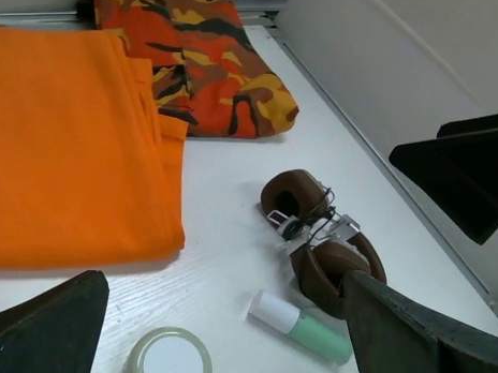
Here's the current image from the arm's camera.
Q: Is the orange cloth at (38, 160) closer to the left or right edge of the photo?
A: left
Q: Would the orange cloth at (38, 160) mostly fit inside a crop of the image's right half?
A: no
